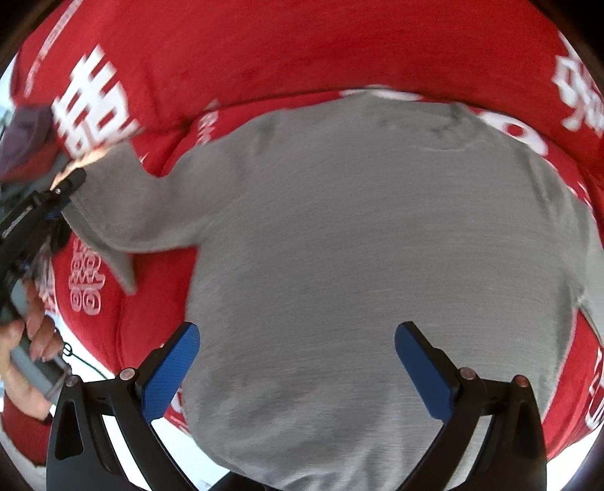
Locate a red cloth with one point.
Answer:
[264, 45]

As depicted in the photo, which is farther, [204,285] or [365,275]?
[204,285]

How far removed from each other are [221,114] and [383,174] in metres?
0.290

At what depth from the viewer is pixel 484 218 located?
6.20 inches

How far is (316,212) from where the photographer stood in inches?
8.39

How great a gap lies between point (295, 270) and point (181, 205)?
184mm

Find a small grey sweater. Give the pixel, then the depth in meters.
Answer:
(339, 246), 0.196 meters

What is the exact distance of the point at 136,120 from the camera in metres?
0.328

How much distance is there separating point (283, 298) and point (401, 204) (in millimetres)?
134

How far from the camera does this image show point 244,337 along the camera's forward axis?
194 millimetres

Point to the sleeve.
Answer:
(125,211)

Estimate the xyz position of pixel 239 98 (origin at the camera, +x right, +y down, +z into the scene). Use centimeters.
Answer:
(-8.8, -24.8, 29.1)

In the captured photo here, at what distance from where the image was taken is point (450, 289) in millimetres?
157

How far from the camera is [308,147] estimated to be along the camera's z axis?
242 mm

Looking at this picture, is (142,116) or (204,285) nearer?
(204,285)

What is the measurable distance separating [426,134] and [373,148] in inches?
3.00

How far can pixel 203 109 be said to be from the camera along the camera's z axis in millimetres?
324

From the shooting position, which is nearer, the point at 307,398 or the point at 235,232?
the point at 307,398

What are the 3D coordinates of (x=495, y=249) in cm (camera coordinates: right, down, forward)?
(18.1, -0.8, 15.3)

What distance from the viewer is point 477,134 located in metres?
0.182
